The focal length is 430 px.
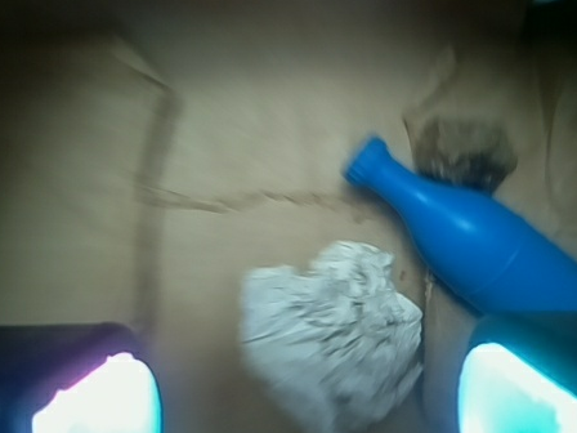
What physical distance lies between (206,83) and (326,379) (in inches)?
4.63

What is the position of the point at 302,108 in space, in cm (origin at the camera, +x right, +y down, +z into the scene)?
(0.5, -4.1, 16.0)

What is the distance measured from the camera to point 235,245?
0.156 m

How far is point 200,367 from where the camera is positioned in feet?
0.496

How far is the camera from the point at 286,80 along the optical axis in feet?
0.525

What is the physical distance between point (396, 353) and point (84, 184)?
0.422 ft

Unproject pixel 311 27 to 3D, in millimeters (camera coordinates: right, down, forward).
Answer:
(9, -72, 160)

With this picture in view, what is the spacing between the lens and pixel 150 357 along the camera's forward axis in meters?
0.150

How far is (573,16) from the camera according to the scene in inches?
5.84

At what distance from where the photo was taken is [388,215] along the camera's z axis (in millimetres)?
160

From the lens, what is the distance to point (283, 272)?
156 millimetres

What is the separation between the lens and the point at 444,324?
0.153m

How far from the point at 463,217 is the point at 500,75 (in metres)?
0.070

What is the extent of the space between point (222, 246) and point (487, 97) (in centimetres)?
11.7

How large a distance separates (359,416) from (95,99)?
0.493 ft

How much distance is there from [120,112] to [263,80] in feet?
0.178

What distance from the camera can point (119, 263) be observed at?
0.493 ft

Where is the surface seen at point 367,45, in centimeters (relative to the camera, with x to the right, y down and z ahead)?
(3.1, -6.6, 16.1)
